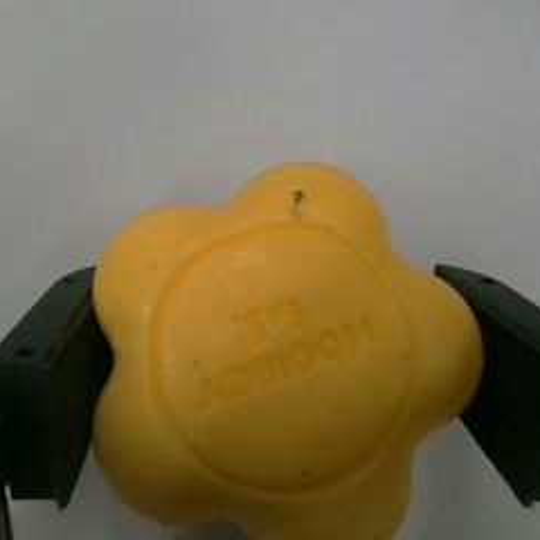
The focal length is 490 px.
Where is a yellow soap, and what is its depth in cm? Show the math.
Pixel: (298, 347)
Edges: (115, 351), (480, 351)
Apparent size = 480 - 115 = 365 px
Physical size ≈ 5.0 cm
Distance = focal length * physical size / apparent size = 490 * 5.0 / 365 = 6.7 cm
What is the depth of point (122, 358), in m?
0.065
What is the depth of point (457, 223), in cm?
10.9
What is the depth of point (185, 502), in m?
0.060
